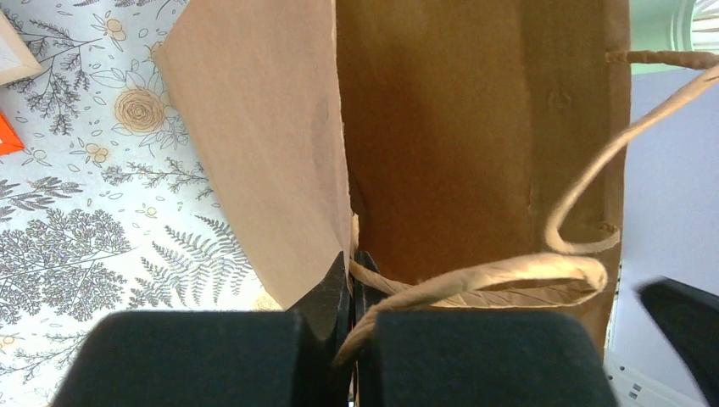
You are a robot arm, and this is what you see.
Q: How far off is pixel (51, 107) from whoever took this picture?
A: Around 30.1 cm.
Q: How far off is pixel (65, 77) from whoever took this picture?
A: Around 30.2 cm.
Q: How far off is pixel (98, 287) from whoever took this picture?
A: Around 34.0 cm.
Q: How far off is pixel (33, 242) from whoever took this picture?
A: Around 31.2 cm.
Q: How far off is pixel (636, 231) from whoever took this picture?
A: Around 71.9 cm.
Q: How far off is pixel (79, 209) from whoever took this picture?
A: Around 32.2 cm.
